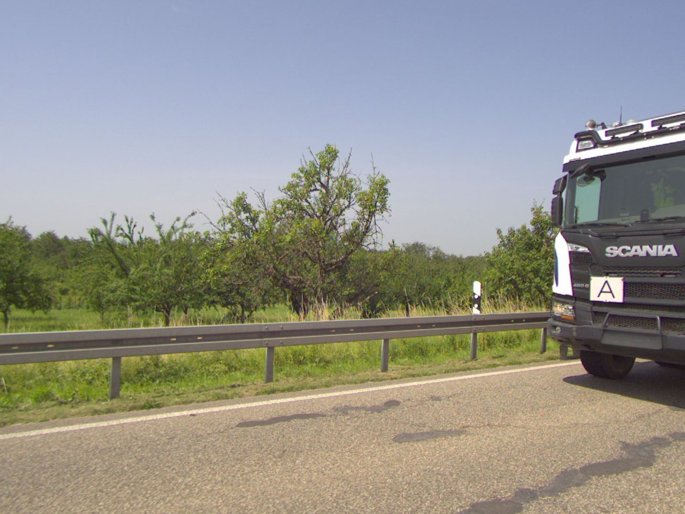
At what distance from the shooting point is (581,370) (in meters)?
7.77

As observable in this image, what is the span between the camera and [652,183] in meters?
8.63

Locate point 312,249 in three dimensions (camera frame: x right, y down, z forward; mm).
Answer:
(-775, -171, 12206)

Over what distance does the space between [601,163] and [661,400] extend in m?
3.29

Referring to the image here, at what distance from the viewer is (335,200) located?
38.8ft

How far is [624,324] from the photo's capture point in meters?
7.17

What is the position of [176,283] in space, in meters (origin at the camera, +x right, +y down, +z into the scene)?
(-8.05, 1.22, 23.49)

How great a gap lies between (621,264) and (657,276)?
16.9 inches

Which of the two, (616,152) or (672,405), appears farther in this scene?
(616,152)

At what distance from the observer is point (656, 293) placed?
23.0ft

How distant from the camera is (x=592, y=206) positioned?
8.08 meters

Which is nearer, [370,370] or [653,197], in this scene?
[370,370]

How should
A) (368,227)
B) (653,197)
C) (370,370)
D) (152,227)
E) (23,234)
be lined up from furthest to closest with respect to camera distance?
1. (152,227)
2. (23,234)
3. (368,227)
4. (653,197)
5. (370,370)

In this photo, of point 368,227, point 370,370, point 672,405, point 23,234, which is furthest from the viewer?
point 23,234

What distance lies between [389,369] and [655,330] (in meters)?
3.47

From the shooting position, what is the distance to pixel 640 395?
6358mm

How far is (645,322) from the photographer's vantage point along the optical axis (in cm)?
679

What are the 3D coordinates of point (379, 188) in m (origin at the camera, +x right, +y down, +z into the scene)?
(0.88, -1.65, 12.74)

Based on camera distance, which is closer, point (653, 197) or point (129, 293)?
point (653, 197)

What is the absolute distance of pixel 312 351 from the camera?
8.70 metres

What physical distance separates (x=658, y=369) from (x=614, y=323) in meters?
1.65

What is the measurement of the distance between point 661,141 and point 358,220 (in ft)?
22.3

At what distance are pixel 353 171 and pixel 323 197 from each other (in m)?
1.26
